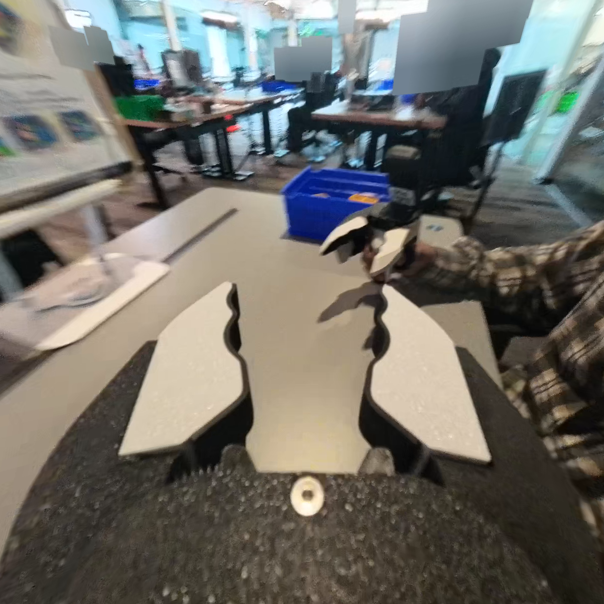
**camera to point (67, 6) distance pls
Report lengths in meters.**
4.65 m

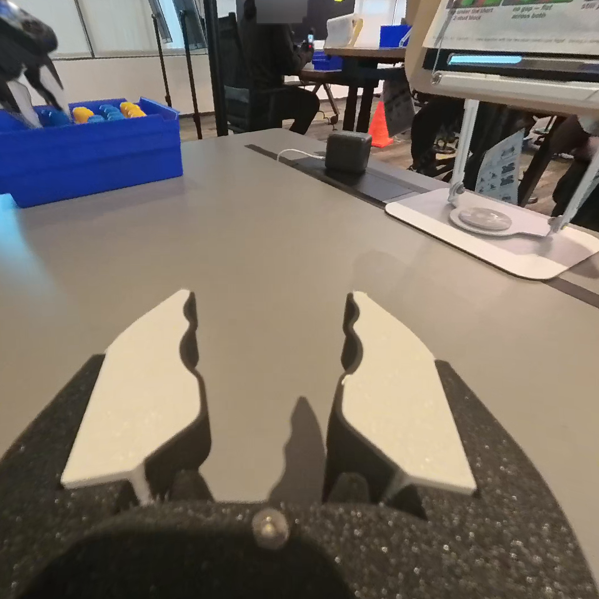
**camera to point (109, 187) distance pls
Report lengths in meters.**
0.51 m

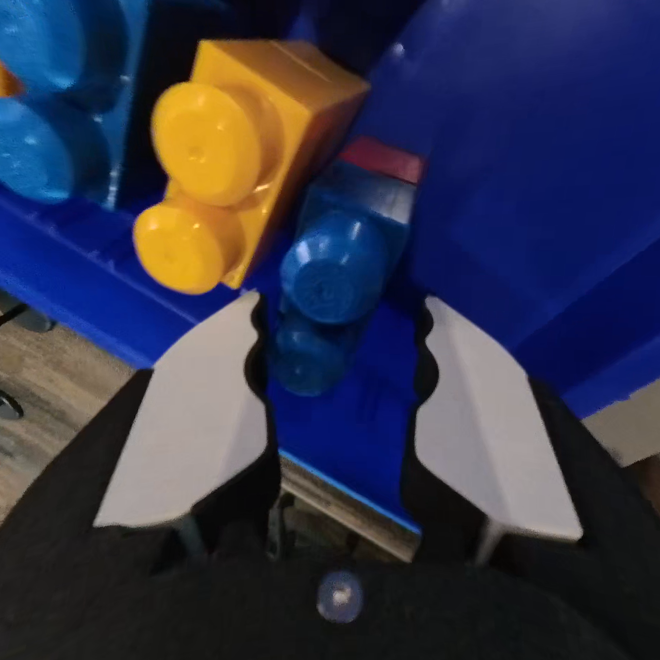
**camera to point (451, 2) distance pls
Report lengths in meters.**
0.13 m

